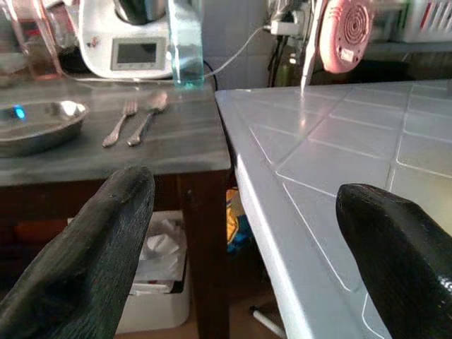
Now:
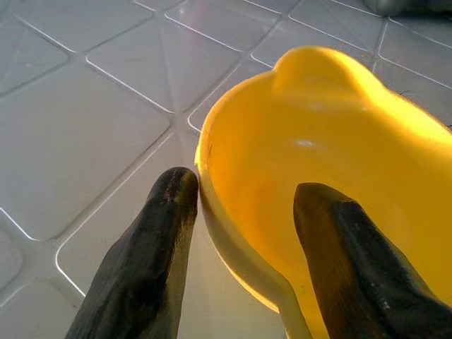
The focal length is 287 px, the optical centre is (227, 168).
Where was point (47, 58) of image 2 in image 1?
[285, 137]
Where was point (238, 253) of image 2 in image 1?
out of view
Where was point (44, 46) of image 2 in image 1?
[277, 132]
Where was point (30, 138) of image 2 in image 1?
[316, 169]
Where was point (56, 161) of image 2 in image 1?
[341, 177]
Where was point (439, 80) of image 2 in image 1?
out of view
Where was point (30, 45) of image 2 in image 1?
[269, 132]
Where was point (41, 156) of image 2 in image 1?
[331, 175]
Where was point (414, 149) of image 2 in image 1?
out of view
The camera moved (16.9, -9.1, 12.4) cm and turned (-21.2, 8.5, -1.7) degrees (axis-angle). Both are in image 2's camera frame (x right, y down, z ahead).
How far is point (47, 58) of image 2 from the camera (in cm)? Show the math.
Match in image 1: (285, 137)
Lens distortion: small
Without the rotation = (285, 137) rotated by (21.2, -8.5, 1.7) degrees = (248, 23)
Parallax in x = 248 - 47 = 201 px
Pixels from centre = 248 - 227 = 21 px
Depth = (focal length * move right - pixels from centre * move ahead) / parallax = (287 * 16.9 - 21 * 12.4) / 201 = (4850.3 - 260.4) / 201 = 4589.9 / 201 = 22.8 cm
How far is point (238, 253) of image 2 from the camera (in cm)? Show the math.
Match in image 1: out of view, so can't triangulate
Depth ≈ 8.1 cm
